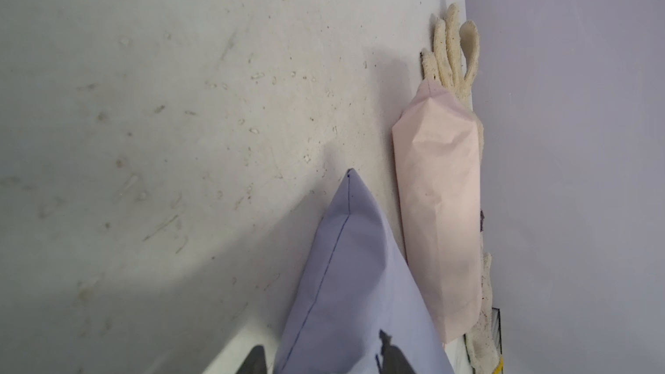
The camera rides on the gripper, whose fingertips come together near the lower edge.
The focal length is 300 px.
What's the vertical misalignment between the gripper heading and the lilac fabric pouch at x=332, y=370, seen in the wrist cam in centimeters?
down 0.4 cm
how do i move the hand so it points straight at the smooth pale pink fabric roll at x=435, y=130, left/right and up/down
Measure in centimeters.
right 5.7 cm and up 4.5 cm
From the tips of the fingers, how far forward along the approach axis is the smooth pale pink fabric roll at x=435, y=130 in centimeters?
9.7 cm
